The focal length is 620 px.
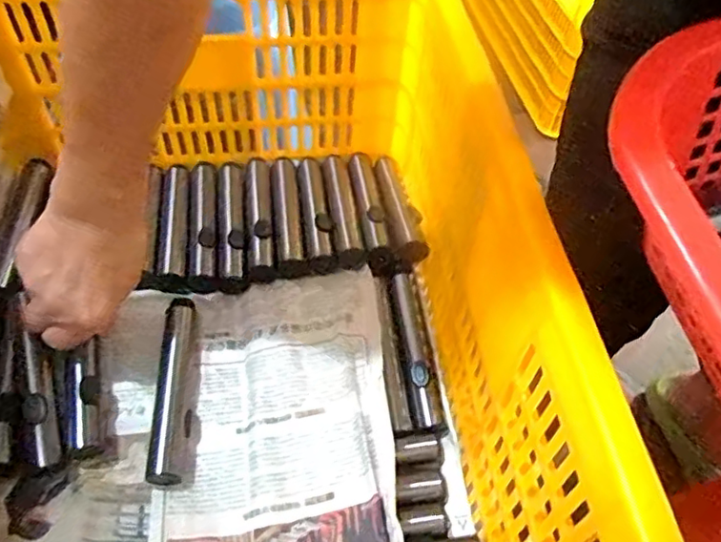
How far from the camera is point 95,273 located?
0.432m

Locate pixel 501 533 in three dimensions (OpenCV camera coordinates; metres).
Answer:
(0.092, 0.173, 0.409)

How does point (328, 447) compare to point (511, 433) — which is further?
point (328, 447)

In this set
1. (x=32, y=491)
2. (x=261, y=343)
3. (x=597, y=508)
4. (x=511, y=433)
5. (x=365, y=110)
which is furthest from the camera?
(x=365, y=110)

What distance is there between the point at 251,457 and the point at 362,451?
0.281 feet

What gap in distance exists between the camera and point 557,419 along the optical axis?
0.308 meters

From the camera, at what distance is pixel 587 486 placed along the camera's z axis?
281mm

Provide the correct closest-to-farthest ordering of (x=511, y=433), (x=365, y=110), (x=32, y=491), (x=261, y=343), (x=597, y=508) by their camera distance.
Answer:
(x=597, y=508) → (x=511, y=433) → (x=32, y=491) → (x=261, y=343) → (x=365, y=110)

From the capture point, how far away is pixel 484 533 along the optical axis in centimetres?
44.0

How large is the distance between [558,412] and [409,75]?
1.253ft

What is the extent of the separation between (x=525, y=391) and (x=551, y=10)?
110.9 centimetres

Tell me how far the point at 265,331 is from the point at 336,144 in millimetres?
227

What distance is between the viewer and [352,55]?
22.42 inches

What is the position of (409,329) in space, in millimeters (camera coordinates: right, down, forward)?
(43, 51, 544)

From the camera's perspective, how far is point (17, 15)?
50.0 cm

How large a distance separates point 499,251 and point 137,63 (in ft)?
0.768

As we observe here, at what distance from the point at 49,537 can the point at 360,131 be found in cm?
44.2

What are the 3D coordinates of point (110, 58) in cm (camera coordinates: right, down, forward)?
(-13.1, -11.1, 32.5)

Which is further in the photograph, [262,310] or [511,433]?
[262,310]

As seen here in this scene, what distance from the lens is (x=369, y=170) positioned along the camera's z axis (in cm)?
63.7

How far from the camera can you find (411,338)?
21.25 inches

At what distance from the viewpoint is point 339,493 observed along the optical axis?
0.447m

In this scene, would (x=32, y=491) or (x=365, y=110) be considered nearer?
(x=32, y=491)
